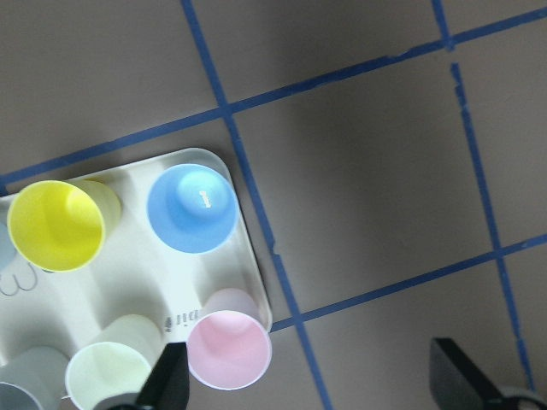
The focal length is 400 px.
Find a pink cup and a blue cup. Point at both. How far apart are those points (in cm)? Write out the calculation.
Pink cup: at (228, 343), depth ≈ 38.7 cm
Blue cup: at (192, 201), depth ≈ 38.4 cm
Gap in the image plane ≈ 14.4 cm
Depth gap = 38.7 - 38.4 = 0.3 cm
Distance = sqrt(gap in the image plane^2 + depth gap^2) = sqrt(14.4^2 + 0.3^2) = 14.4 cm
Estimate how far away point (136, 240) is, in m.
0.401
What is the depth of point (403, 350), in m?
0.433
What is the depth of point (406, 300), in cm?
42.5
